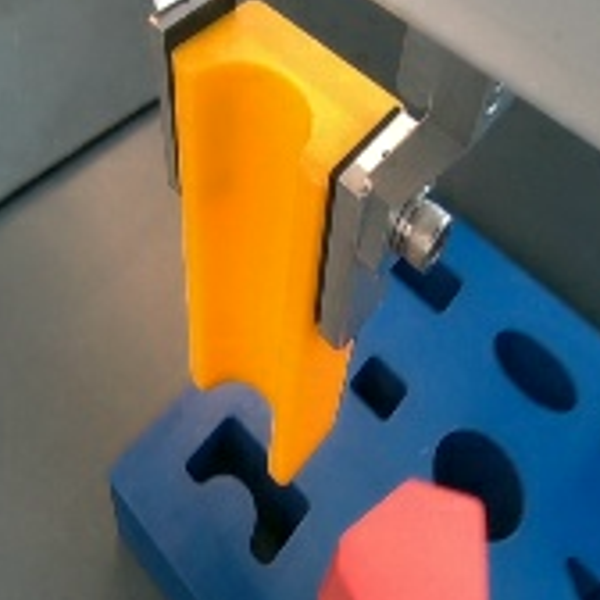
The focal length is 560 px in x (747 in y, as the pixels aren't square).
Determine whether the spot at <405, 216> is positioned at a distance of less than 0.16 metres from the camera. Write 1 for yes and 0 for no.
1
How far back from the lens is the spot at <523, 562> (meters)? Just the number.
0.248
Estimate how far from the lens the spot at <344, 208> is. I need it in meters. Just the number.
0.112
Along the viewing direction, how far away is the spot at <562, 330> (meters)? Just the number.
0.319
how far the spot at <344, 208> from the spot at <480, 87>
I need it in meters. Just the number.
0.029
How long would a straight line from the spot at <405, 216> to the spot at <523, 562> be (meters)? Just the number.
0.185
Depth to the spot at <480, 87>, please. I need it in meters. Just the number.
0.097
